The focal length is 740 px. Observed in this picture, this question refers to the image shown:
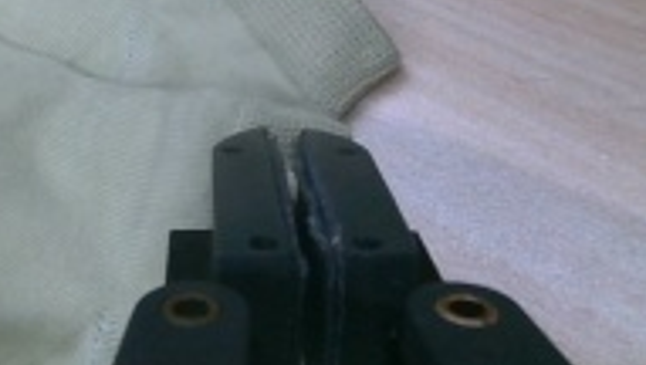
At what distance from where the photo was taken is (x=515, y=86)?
0.399 ft

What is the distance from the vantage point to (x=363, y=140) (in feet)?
0.406

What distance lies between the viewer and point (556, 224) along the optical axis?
11.3 cm

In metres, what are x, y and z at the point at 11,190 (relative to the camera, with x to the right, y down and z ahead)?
(-0.058, 0.002, 0.131)

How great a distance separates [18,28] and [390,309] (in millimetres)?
111

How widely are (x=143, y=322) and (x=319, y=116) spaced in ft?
0.223

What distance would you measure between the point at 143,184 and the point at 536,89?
0.063 meters

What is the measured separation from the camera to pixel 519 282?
0.111 meters

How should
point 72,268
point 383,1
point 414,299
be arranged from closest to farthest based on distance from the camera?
point 414,299 < point 72,268 < point 383,1

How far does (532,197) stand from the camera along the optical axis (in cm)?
11.5

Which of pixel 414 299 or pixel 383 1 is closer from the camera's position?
pixel 414 299

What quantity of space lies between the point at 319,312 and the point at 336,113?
52 millimetres

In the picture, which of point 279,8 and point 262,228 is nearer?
point 262,228

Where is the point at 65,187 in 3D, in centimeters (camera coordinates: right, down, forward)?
(-4.7, 0.1, 13.0)

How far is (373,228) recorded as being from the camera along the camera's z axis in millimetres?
79

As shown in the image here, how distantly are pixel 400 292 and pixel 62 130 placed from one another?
0.274 ft

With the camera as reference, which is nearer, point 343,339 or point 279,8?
point 343,339

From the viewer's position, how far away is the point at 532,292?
0.362 feet

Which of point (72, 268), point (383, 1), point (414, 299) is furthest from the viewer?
point (383, 1)

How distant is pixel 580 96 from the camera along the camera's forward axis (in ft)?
0.390

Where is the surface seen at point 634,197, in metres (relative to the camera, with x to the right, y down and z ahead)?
(0.044, 0.002, 0.112)

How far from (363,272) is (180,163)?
0.141 ft

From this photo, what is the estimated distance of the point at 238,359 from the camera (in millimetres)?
61
